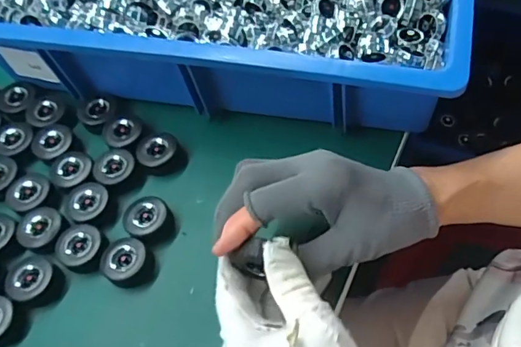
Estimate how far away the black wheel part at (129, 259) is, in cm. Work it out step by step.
Edge pixels: (100, 262), (153, 262)
True size ≈ 4.3 cm
Apparent size = 153 - 100 = 53 px
Focal length ≈ 490 px
Depth = focal length * true size / apparent size = 490 * 4.3 / 53 = 39.8 cm
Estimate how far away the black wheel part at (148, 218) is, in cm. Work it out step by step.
Edge pixels: (122, 220), (174, 220)
True size ≈ 4.4 cm
Apparent size = 174 - 122 = 52 px
Depth = focal length * true size / apparent size = 490 * 4.4 / 52 = 41.5 cm
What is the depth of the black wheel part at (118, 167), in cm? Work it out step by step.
Edge pixels: (92, 169), (137, 169)
True size ≈ 4.1 cm
Apparent size = 137 - 92 = 45 px
Depth = focal length * true size / apparent size = 490 * 4.1 / 45 = 44.6 cm
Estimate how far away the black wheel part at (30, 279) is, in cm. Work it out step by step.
Edge pixels: (4, 280), (65, 279)
True size ≈ 4.9 cm
Apparent size = sqrt((65 - 4)^2 + (280 - 279)^2) = 61 px
Depth = focal length * true size / apparent size = 490 * 4.9 / 61 = 39.4 cm
